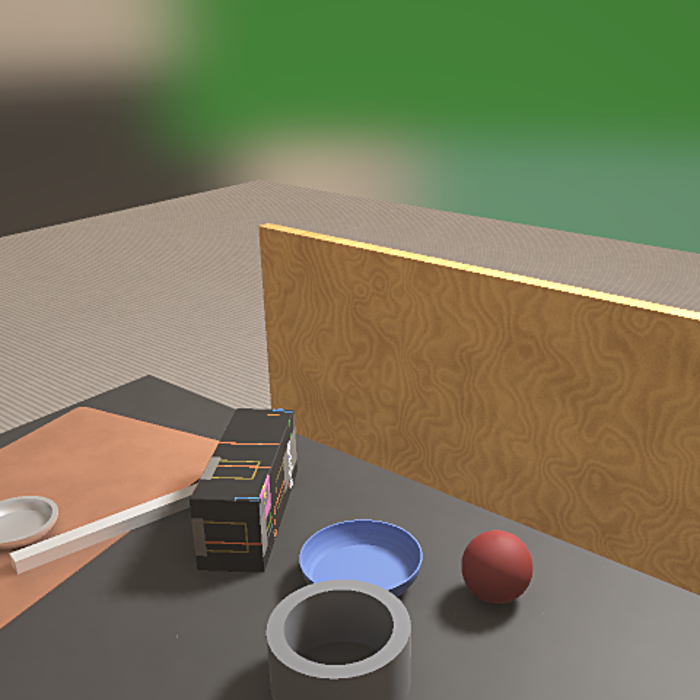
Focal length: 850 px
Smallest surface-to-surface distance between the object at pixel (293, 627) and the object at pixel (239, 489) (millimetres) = 90
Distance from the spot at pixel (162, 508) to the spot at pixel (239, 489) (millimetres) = 125
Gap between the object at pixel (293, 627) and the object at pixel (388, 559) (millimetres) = 11
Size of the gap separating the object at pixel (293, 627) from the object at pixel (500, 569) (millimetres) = 72
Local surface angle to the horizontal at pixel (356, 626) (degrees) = 90
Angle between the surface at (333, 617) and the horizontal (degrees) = 90
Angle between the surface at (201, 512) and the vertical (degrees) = 0
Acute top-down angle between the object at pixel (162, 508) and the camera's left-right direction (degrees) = 37
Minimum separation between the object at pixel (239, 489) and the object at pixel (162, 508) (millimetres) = 18
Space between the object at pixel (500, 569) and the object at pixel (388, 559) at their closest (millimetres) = 32
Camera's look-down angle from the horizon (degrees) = 23
